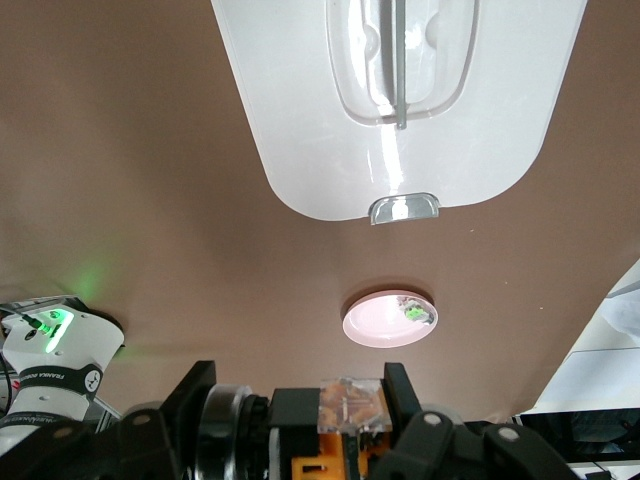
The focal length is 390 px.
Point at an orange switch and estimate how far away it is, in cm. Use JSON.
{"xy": [349, 413], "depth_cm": 12.6}
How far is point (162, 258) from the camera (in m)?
0.631
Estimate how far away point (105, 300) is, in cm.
70.8
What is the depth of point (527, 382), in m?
1.005
